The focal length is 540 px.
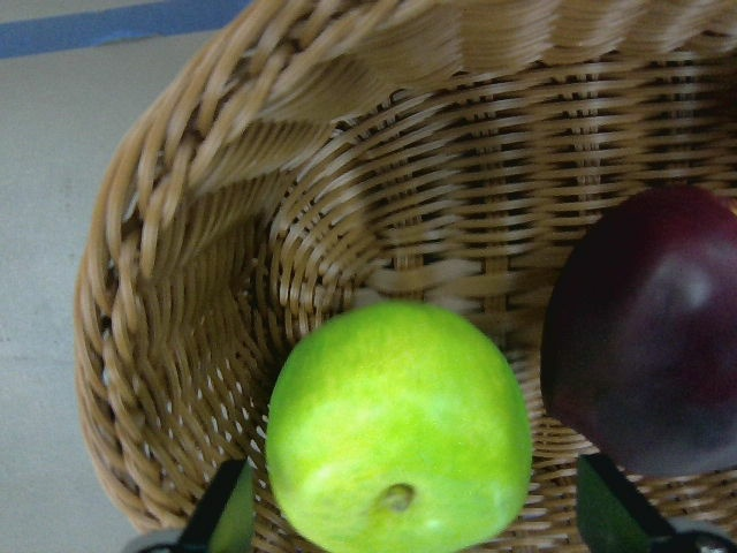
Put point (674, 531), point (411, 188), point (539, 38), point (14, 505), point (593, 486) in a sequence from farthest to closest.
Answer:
1. point (14, 505)
2. point (411, 188)
3. point (539, 38)
4. point (593, 486)
5. point (674, 531)

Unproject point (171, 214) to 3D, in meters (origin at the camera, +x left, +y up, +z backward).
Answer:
(0.046, 0.014, -0.122)

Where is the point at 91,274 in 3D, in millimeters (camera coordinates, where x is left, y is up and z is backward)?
(65, 0, -125)

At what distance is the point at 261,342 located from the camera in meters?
0.205

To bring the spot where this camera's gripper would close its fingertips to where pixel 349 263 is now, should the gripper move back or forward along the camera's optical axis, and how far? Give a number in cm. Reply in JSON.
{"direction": "forward", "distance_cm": 3.7}

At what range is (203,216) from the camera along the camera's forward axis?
0.141 metres

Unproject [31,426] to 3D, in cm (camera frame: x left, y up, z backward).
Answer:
(14.0, -6.2, -22.0)

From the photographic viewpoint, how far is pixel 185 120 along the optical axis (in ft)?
0.376

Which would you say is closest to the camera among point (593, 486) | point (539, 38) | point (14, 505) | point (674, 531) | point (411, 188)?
point (674, 531)

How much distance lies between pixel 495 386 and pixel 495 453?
1.8 cm

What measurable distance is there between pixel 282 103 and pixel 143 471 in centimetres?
10.8

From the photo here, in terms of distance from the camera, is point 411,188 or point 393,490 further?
point 411,188

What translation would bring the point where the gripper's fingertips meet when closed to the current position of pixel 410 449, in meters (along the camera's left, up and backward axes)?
(0.001, 0.011, 0.017)

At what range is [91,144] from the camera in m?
0.178

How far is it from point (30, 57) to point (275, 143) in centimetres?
8.8

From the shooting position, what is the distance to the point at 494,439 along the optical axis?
0.149 meters

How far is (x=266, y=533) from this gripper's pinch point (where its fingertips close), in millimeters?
65

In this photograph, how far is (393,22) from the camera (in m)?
0.110

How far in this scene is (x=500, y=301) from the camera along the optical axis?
0.205 m

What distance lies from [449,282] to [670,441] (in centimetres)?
8.6

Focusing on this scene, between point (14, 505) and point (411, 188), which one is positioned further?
point (14, 505)

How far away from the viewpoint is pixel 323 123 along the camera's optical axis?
16.5cm

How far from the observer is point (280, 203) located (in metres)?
0.185

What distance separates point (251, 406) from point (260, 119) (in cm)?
11.4

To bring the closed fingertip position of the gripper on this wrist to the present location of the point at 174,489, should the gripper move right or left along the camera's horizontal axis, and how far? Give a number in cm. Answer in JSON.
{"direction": "left", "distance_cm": 7.1}

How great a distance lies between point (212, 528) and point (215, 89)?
0.302 ft

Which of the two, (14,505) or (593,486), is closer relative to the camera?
(593,486)
